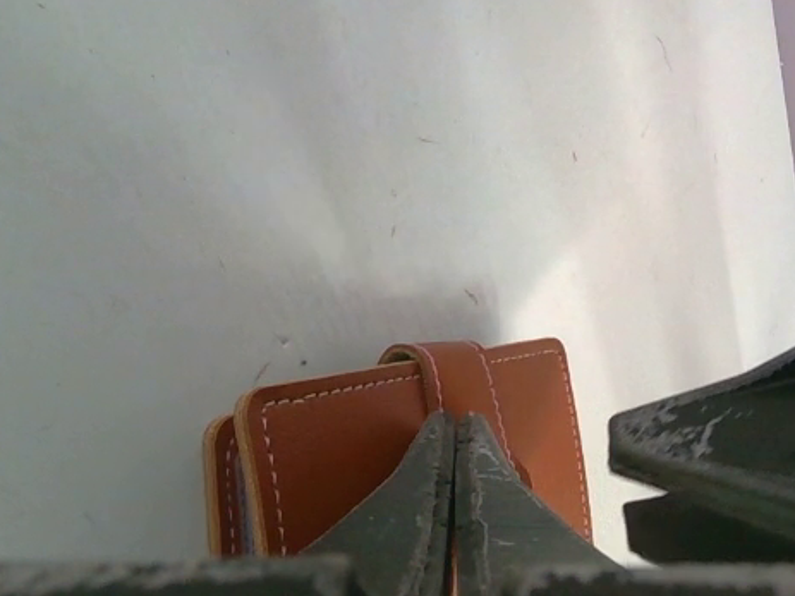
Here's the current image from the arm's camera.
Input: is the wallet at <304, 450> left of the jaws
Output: Yes
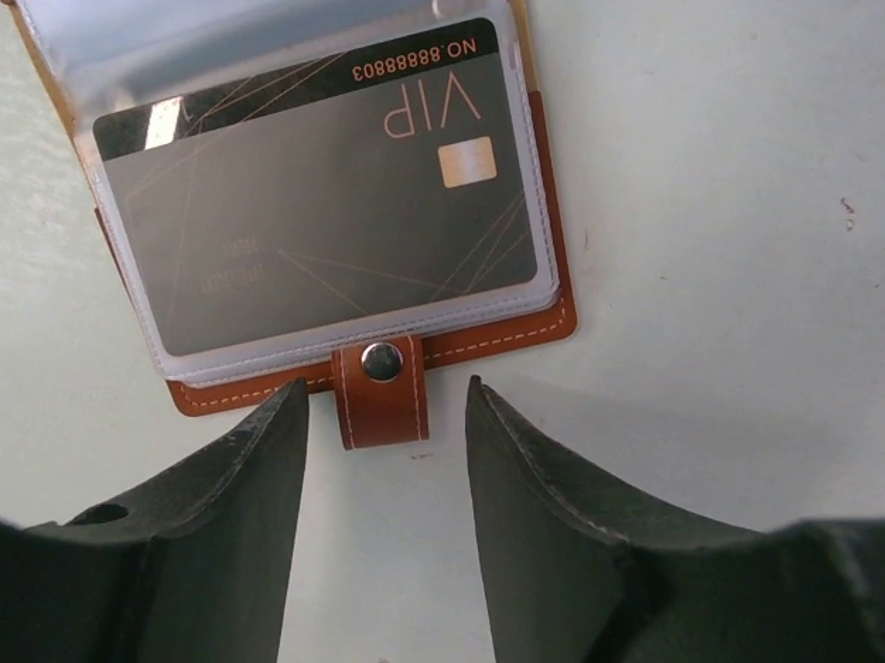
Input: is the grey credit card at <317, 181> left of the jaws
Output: Yes
